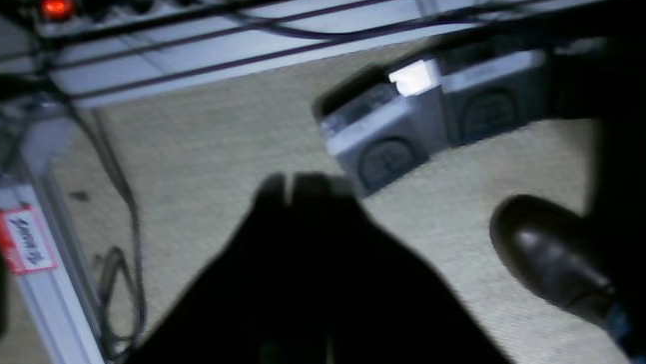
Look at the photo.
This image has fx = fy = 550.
how far away is the spot at 537,86 from the camera in this shot
65 cm
Depth to the spot at 535,316, please.
81 cm
Please tell me the depth of the spot at 115,259 as seen from the camera.
72 cm
So how far away from us is the spot at 429,176 in this picture?
72 cm
Is the spot at 51,218 less than 30 cm from the camera?
no
